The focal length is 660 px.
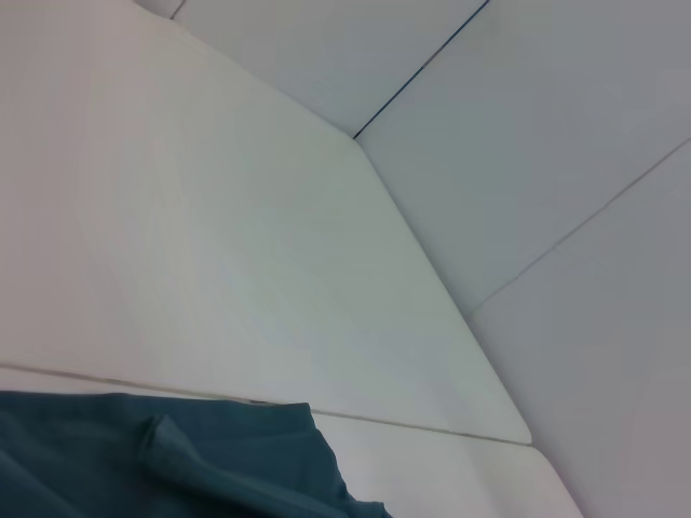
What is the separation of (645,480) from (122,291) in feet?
1.938

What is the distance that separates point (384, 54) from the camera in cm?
98.2

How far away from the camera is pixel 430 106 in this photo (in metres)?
1.007

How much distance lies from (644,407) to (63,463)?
2.069 feet

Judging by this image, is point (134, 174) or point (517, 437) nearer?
point (134, 174)

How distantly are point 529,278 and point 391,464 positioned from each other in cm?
42.1

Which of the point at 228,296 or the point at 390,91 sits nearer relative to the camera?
the point at 228,296

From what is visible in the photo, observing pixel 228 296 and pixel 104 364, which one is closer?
pixel 104 364

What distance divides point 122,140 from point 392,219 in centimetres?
47.9

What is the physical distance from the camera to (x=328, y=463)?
0.455 meters

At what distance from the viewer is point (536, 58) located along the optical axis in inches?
35.55

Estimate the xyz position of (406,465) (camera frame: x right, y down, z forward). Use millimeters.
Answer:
(55, 163, 532)

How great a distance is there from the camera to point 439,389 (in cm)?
68.1

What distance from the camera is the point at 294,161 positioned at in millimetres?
811

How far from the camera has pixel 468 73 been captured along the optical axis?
0.971 meters

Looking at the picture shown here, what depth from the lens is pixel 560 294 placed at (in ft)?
2.706

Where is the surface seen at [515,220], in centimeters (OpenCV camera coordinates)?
(23.7, -5.8, 88.6)

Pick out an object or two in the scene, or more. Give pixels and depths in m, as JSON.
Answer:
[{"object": "shirt", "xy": [162, 458], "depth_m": 0.317}]
